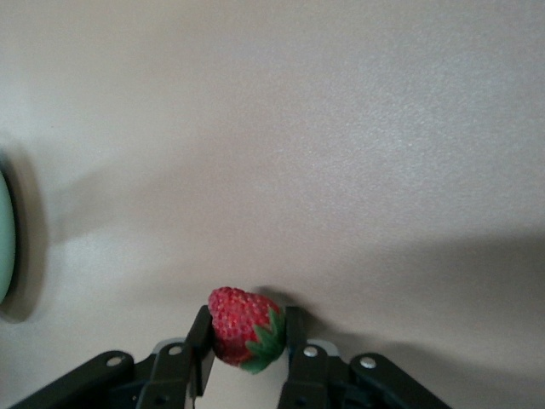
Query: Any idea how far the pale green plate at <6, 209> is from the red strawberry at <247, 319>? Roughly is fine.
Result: 272 mm
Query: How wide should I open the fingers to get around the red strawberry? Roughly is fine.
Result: 29 mm
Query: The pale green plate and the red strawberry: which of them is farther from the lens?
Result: The pale green plate
